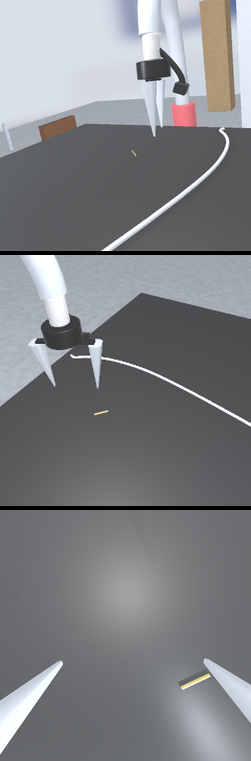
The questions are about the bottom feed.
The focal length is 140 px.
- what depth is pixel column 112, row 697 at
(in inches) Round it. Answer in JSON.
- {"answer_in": 6}
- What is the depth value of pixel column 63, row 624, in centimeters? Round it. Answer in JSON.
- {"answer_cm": 12}
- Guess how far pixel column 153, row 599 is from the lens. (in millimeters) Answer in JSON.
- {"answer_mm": 113}
